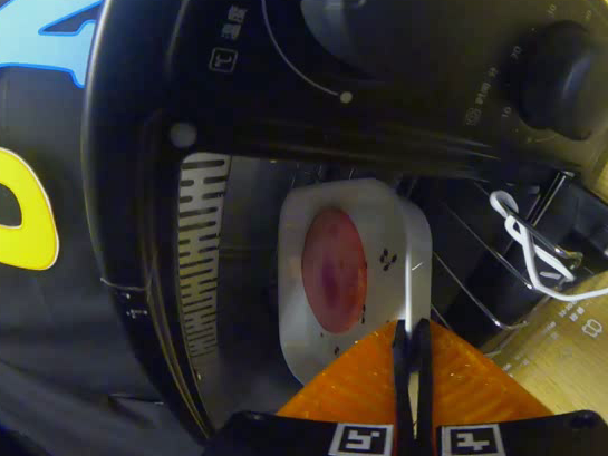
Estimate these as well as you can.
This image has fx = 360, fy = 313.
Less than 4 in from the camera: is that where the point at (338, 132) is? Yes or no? Yes
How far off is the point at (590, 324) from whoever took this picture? It's about 128 mm away.
